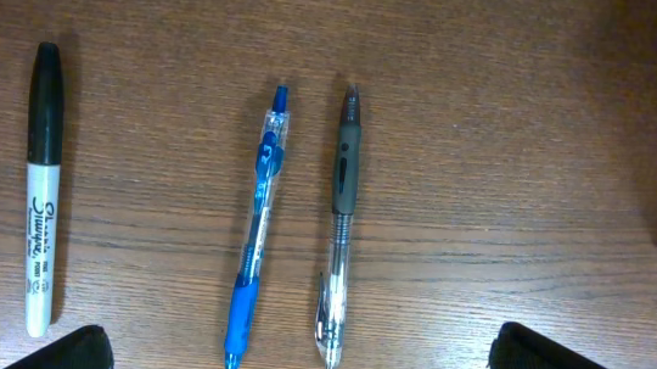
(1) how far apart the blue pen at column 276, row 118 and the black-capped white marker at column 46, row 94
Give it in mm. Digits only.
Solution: 97
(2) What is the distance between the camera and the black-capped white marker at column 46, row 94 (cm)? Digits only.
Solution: 16.4
